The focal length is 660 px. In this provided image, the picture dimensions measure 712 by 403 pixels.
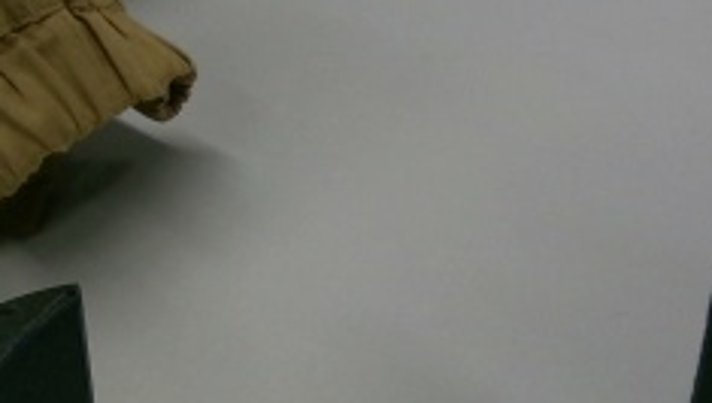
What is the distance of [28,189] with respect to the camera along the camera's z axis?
0.311m

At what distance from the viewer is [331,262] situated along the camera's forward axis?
0.247m

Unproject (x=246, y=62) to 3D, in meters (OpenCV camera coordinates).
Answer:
(-0.060, -0.075, 0.366)

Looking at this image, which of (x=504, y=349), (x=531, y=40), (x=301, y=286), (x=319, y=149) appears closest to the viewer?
(x=504, y=349)

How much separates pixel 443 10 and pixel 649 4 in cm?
10.3

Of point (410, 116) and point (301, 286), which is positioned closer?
point (301, 286)

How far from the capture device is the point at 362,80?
33.5 cm

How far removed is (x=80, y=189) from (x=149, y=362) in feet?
0.380

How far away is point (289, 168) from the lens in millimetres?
292

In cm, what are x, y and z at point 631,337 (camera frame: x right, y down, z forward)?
(8.5, 4.3, 20.5)

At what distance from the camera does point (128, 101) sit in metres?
0.255

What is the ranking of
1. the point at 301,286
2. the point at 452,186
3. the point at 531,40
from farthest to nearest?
1. the point at 531,40
2. the point at 452,186
3. the point at 301,286

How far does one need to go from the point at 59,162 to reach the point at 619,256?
0.259m

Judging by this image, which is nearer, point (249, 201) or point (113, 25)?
point (113, 25)

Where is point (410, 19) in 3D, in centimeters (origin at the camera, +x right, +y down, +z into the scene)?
(2.9, -9.8, 37.1)

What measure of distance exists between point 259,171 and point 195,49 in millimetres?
128

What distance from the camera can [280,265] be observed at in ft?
0.822

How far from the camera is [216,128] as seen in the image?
0.324 meters

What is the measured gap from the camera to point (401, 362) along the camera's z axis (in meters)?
0.210

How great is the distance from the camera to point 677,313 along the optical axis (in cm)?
20.9

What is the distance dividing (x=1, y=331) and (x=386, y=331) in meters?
0.159

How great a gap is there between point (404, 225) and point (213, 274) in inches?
3.00
